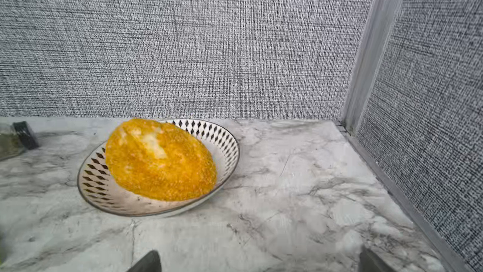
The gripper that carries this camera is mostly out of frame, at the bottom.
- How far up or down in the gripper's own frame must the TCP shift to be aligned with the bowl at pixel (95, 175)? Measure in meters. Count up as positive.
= -0.062
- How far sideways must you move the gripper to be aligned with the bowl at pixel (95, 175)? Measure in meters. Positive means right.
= -0.217
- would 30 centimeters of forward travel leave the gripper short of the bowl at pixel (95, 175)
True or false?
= False
